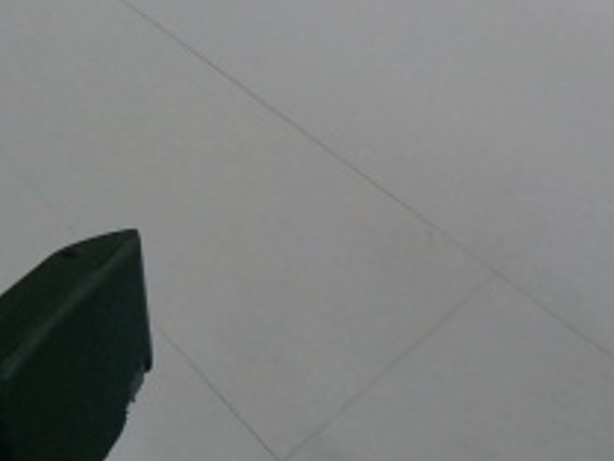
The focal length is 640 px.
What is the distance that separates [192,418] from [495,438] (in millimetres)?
83

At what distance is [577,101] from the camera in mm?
268

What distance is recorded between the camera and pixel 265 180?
0.24m

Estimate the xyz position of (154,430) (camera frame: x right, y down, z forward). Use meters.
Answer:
(-0.041, 0.054, 0.177)

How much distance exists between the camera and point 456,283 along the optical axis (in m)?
0.21

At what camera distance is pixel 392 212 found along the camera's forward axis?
22.7 cm

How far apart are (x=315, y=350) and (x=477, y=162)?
4.06 inches

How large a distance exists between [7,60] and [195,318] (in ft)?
0.54

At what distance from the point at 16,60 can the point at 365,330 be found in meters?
0.20

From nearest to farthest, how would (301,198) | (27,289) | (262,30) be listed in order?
(27,289), (301,198), (262,30)

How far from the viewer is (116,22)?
30.8 centimetres

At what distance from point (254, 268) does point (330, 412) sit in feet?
0.18

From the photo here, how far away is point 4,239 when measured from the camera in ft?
0.73

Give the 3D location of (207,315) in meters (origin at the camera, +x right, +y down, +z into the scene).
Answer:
(-0.030, 0.026, 0.201)

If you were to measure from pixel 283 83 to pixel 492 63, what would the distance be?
9.6 centimetres

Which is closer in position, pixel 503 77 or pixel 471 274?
pixel 471 274

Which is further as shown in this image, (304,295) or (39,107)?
(39,107)

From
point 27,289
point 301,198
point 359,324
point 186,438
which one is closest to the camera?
point 27,289

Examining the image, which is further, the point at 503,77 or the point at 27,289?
the point at 503,77

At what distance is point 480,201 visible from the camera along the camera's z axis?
23.1 centimetres

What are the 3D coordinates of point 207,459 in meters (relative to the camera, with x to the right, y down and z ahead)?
(-0.026, 0.060, 0.171)

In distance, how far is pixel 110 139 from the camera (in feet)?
0.83

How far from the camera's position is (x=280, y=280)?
0.686ft
